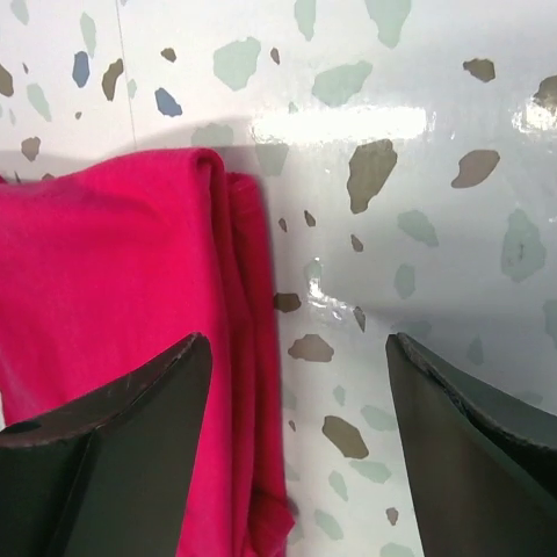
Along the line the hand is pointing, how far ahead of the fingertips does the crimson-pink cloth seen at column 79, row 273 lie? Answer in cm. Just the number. 5.8
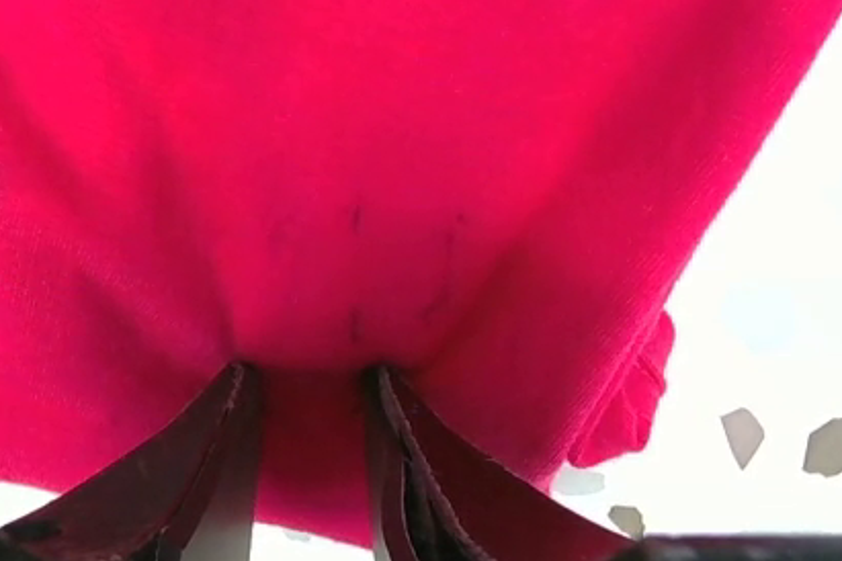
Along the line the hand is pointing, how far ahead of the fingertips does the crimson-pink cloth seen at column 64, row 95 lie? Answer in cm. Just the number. 3.1
